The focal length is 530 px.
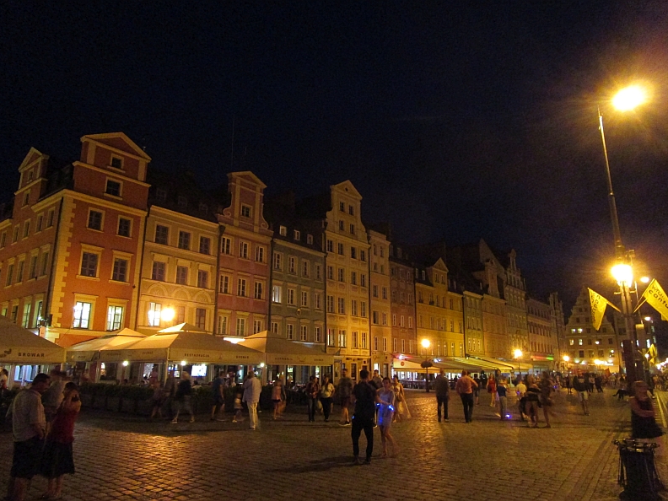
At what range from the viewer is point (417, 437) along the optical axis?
48.5 ft

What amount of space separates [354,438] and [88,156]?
85.9 feet

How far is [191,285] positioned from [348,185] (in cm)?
1988

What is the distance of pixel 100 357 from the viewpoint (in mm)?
21735

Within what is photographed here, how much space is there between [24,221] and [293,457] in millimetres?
29483

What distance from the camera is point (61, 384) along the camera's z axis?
12.0 metres

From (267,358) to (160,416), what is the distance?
14.5 ft

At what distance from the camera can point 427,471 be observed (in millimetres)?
9822

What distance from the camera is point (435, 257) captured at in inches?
2592

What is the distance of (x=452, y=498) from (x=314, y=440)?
6670 mm

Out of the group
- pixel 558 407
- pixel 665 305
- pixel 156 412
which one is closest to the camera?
pixel 665 305

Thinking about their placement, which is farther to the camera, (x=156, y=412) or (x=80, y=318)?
(x=80, y=318)

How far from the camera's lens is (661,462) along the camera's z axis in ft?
35.1

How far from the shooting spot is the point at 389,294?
171ft

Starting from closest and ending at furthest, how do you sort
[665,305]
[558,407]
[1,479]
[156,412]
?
[1,479]
[665,305]
[156,412]
[558,407]

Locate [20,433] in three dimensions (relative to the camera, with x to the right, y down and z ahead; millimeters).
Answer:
(-4329, 2524, 7290)

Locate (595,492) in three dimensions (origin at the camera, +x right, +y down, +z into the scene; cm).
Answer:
(418, 387, 843)

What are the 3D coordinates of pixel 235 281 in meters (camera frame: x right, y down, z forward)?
(-6.97, 2.19, 37.46)

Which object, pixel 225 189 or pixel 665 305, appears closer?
pixel 665 305

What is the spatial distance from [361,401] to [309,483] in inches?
100.0

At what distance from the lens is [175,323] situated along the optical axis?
3317 cm

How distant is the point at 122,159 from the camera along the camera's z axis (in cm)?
3211

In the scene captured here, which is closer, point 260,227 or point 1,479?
point 1,479
